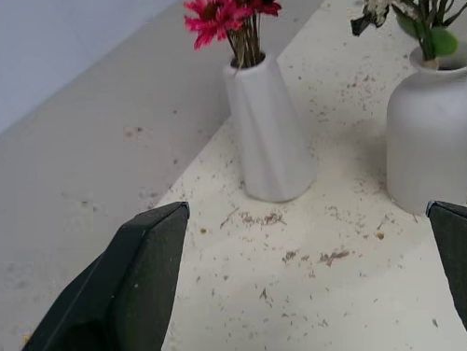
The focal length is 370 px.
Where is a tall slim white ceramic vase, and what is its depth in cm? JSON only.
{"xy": [277, 162], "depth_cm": 33.5}
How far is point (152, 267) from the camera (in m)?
0.076
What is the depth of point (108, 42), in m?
0.739
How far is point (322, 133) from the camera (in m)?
0.431
